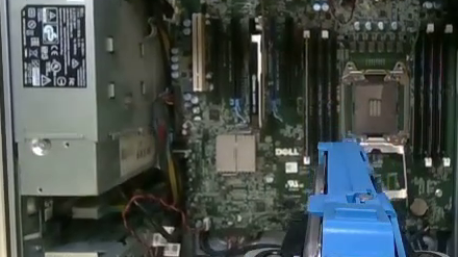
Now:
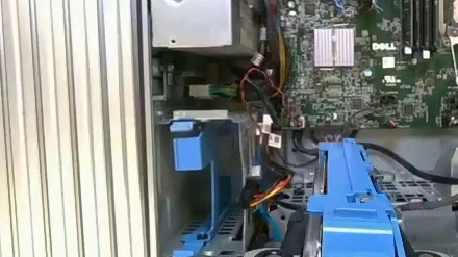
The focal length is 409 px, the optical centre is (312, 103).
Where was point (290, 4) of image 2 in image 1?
[195, 110]
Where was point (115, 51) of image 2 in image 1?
hidden
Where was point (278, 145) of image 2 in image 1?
[176, 253]
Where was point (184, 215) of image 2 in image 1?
out of view
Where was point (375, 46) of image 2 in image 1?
[278, 151]
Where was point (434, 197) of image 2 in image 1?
out of view
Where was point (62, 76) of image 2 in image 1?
out of view
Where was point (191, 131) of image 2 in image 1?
out of view
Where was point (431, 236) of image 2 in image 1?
out of view
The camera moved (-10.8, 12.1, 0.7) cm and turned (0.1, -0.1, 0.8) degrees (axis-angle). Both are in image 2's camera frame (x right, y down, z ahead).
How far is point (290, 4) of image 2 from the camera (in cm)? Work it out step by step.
Same point in image 1: (195, 110)
Lens distortion: small
With the camera's turn undone = (195, 110) rotated by (-0.1, 0.1, -0.8) degrees = (196, 112)
Shift in y = 112 - 4 = 108 px
Pixels from centre = 112 - 103 = 9 px
Depth = (focal length × move down - pixels from centre × move ahead) / shift = (409 × 12.1 - 9 × 0.7) / 108 = (4948.9 - 6.3) / 108 = 4942.6 / 108 = 45.8 cm
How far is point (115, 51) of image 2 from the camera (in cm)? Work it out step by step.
Same point in image 1: hidden, so can't triangulate
Depth by eye ≈ 47.8 cm
